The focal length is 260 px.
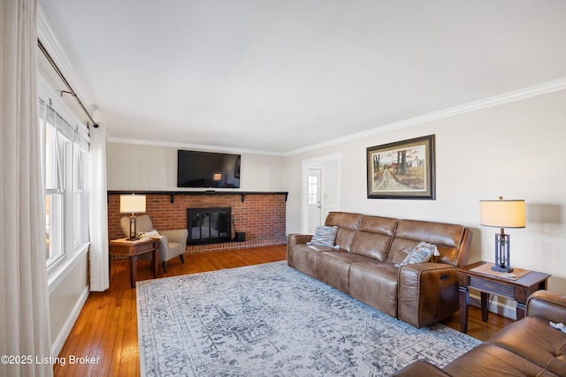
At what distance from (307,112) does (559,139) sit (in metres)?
2.58

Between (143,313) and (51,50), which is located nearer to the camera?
(51,50)

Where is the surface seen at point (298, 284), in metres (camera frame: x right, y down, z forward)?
(0.22, 1.35, 3.72)

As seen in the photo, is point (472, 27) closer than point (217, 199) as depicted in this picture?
Yes

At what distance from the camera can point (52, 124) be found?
87.0 inches

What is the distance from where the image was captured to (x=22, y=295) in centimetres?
119

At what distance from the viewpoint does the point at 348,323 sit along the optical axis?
262cm

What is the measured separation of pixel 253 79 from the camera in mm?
2482

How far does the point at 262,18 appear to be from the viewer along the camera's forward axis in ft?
5.31

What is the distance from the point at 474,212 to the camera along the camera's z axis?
313cm

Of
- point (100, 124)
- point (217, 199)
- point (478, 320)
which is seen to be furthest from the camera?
point (217, 199)

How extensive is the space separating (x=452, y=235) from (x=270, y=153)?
4.71 meters

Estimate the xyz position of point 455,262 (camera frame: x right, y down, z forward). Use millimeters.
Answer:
(1837, 789, 2812)

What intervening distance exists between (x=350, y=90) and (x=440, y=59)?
859 millimetres

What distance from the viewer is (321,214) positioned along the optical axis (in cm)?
761

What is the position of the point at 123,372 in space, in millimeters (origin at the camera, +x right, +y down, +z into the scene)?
(-1160, 1337, 1924)

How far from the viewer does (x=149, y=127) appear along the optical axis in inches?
172

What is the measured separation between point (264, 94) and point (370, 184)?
8.00 ft

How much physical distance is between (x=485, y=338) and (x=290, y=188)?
4.95 meters

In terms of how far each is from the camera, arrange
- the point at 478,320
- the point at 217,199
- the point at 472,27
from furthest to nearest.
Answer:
1. the point at 217,199
2. the point at 478,320
3. the point at 472,27

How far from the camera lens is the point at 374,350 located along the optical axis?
2188 mm

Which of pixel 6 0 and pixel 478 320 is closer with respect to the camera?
pixel 6 0

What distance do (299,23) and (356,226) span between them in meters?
3.20
